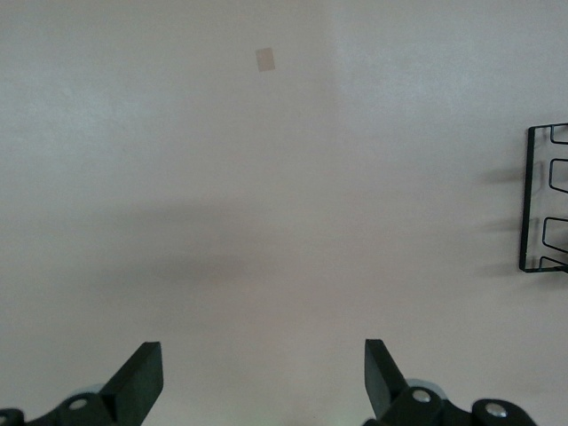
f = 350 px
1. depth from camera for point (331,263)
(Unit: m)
0.56
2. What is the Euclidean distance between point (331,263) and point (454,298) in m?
0.22
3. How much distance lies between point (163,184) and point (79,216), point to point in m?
0.15
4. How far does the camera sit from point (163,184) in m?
0.54
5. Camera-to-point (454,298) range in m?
0.57
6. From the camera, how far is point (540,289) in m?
0.56
